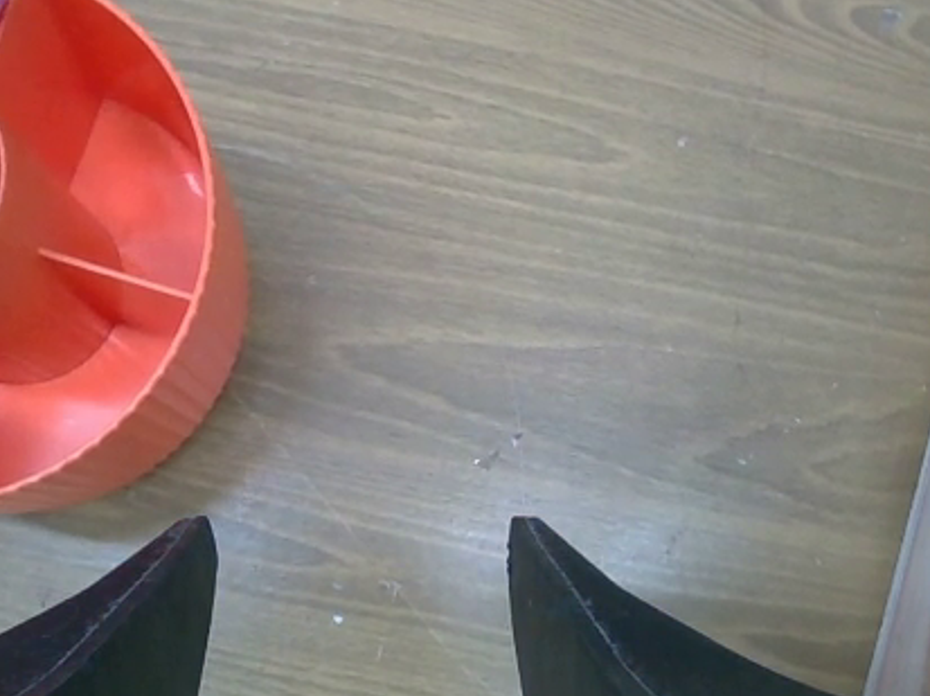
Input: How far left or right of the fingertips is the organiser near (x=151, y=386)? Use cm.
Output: 5.2 centimeters to the left
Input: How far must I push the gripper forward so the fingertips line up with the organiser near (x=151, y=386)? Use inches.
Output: 2.6 inches
